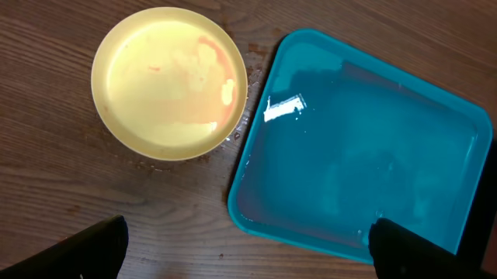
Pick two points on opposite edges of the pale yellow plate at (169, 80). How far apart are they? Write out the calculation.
Real span ≈ 18.5 cm
Opposite edges: (91, 84), (246, 84)
Apparent span = 246 − 91 = 155 px
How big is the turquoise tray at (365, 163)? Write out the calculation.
Real span ≈ 30.8 cm
Opposite edges: (332, 253), (393, 66)
Apparent span = √((393 − 332)² + (253 − 66)²) = 197 px
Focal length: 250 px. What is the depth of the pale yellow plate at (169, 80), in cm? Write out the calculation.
Depth = focal length × real span ÷ apparent span = 250 × 18.5 ÷ 155 = 29.8 cm
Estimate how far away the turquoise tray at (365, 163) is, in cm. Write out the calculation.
Depth = focal length × real span ÷ apparent span = 250 × 30.8 ÷ 197 = 39.1 cm
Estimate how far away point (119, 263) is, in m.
0.091
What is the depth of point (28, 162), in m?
0.303
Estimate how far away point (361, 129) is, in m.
0.395
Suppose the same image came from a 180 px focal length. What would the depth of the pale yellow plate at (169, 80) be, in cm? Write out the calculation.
Depth = focal length × real span ÷ apparent span = 180 × 18.5 ÷ 155 = 21.5 cm
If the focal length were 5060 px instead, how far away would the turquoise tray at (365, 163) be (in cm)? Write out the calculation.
Depth = focal length × real span ÷ apparent span = 5060 × 30.8 ÷ 197 = 791.1 cm
